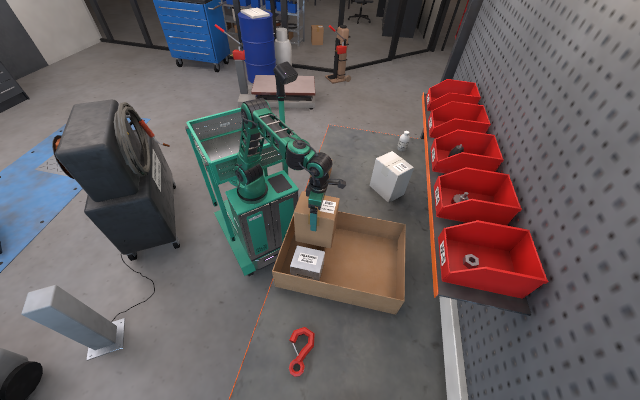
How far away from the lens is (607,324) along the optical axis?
0.438m

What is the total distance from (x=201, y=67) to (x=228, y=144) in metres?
3.585

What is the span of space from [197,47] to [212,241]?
342.8 centimetres

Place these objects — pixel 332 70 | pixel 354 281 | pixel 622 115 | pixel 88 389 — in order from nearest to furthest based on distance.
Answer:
pixel 622 115
pixel 354 281
pixel 88 389
pixel 332 70

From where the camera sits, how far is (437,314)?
1099 millimetres

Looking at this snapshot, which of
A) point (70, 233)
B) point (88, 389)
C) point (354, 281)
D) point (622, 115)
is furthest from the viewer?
point (70, 233)

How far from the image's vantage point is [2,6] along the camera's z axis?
12.445ft

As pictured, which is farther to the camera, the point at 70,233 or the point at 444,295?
the point at 70,233

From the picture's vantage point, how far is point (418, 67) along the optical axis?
4989 millimetres

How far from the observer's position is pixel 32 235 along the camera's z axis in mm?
2303

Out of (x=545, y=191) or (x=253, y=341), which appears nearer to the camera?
(x=545, y=191)

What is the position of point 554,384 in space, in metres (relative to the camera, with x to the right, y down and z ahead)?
(0.436, 0.343, 0.515)

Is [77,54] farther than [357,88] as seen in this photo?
Yes

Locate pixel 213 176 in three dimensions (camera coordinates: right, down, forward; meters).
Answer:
(-0.609, -0.134, 1.585)

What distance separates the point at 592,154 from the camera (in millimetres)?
527

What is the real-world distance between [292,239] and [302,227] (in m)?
0.208

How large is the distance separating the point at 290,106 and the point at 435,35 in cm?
358.7

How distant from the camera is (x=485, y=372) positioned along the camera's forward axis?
0.737 meters

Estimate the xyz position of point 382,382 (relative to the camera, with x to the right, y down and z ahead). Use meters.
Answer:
(0.211, 0.617, 0.937)

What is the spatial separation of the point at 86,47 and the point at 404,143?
20.327 ft

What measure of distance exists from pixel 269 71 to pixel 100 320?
3.716 meters

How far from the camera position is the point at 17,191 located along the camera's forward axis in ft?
8.600

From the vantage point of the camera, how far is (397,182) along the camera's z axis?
1391mm
